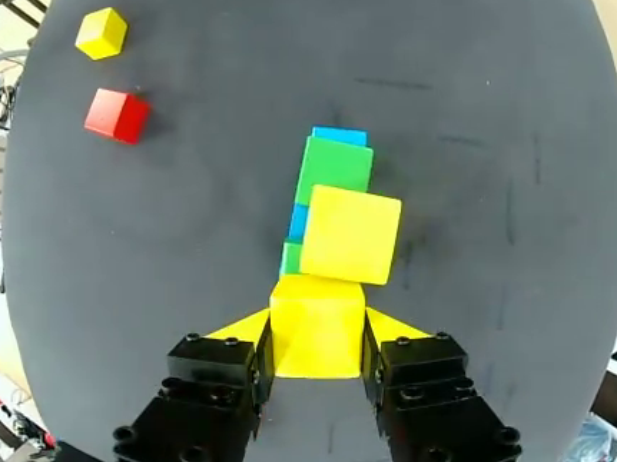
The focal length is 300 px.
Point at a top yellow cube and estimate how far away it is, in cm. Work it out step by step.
Location: (348, 235)
Edges: (306, 228), (395, 244)
Apparent size = sqrt((395 - 306)^2 + (244 - 228)^2) = 90 px
True size ≈ 3.0 cm
Distance from the camera = focal length * true size / apparent size = 300 * 3.0 / 90 = 10.0 cm
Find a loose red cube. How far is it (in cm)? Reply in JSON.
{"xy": [116, 113], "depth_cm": 14.9}
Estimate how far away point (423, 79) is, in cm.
19.0
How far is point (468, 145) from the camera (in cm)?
19.1
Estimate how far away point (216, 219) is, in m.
0.181
